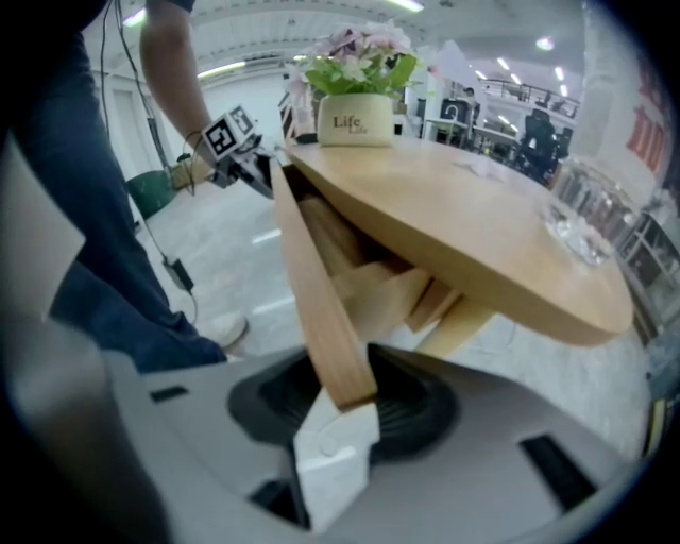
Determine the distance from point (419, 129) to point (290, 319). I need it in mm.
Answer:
Roughly 4284mm.
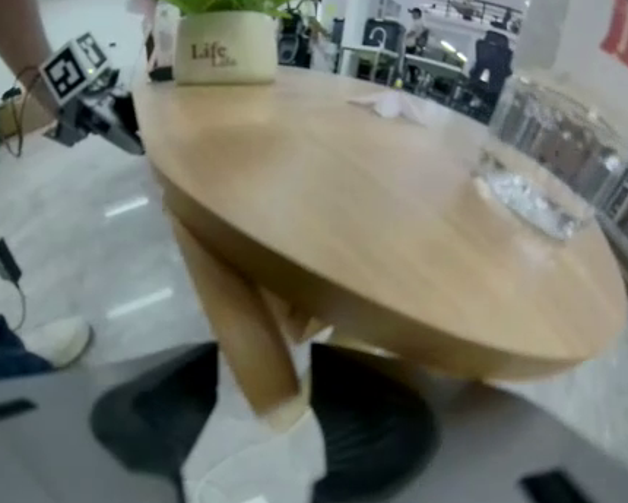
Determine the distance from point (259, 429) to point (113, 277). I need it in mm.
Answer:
Roughly 550mm.
